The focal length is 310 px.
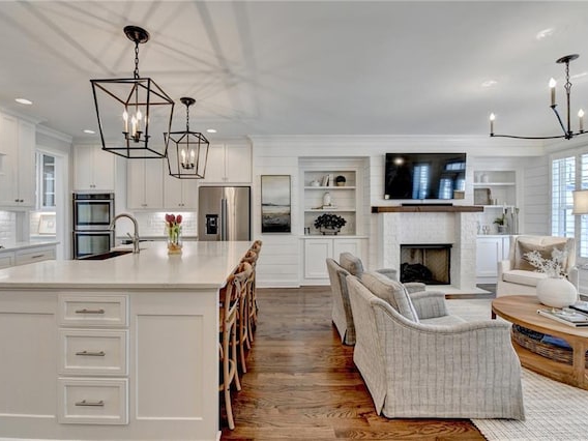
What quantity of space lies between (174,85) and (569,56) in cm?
371

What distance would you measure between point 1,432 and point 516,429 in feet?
9.90

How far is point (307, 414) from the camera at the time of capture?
2.04 m

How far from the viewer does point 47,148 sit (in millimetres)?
5048

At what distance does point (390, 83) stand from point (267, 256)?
346cm

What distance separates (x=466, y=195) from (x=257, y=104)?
13.7ft

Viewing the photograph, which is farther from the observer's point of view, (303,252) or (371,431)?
(303,252)

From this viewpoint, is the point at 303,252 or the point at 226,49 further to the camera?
the point at 303,252

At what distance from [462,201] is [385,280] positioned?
14.1ft

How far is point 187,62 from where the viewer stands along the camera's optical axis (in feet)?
9.15

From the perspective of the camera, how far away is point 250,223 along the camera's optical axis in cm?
561

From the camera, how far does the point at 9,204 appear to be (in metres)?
4.11

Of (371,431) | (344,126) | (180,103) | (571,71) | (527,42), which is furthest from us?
(344,126)

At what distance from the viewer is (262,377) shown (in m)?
2.48

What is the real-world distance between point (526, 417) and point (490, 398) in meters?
0.28

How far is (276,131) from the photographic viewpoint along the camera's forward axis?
5253 millimetres

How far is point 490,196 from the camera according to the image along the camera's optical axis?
6.26 metres

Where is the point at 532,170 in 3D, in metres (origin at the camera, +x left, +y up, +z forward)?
(-4.57, 0.96, 6.06)

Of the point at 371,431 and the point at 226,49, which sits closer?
the point at 371,431

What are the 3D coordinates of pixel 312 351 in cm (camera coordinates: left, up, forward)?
(-17, -124, 295)

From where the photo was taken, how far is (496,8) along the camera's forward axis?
212cm

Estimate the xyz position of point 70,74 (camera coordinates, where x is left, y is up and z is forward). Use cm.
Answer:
(220, 144, 302)

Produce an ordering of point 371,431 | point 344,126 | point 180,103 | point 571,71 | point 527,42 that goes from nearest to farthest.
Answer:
point 371,431, point 527,42, point 571,71, point 180,103, point 344,126
